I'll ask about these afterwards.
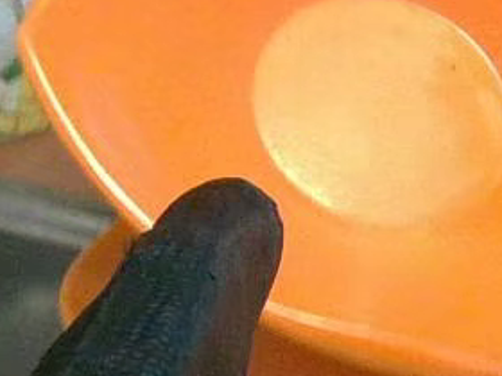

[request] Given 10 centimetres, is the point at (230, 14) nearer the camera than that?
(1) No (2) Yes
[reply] 1
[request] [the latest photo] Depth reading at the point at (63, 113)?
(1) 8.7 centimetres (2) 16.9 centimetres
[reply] 2
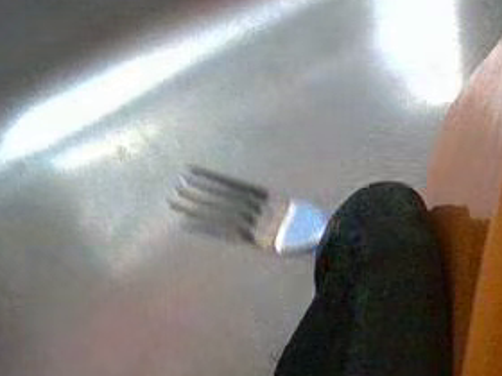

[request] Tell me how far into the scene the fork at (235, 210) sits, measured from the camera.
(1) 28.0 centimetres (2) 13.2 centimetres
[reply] 1
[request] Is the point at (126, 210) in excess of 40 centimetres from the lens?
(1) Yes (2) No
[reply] 2
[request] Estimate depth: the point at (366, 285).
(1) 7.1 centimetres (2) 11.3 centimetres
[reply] 1
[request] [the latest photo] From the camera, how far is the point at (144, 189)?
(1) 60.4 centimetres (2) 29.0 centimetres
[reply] 2
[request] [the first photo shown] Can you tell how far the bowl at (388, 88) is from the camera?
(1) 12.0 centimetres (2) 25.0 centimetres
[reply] 2
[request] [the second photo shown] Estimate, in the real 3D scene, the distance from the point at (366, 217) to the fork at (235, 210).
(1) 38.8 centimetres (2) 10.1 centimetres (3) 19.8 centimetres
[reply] 3
